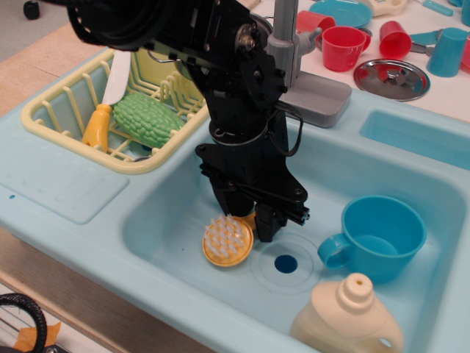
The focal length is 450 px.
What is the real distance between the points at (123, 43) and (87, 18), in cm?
1.8
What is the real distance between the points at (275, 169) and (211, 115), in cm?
6.7
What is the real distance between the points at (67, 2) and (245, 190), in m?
0.217
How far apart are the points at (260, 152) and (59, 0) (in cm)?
18.3
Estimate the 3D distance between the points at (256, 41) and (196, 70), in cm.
4.6
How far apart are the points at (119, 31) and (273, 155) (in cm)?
17.2
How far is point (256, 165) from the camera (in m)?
0.313
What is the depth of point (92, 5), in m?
0.158
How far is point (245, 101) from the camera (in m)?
0.273
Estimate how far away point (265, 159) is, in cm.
31.9
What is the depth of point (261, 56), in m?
0.258
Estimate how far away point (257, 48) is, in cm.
25.1
